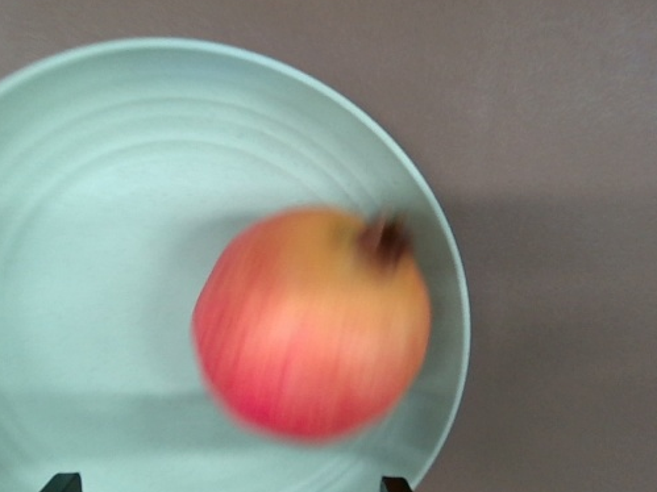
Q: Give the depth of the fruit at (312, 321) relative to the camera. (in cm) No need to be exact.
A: I'd say 16 cm.
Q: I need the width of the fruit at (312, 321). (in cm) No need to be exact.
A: That'd be about 8 cm.
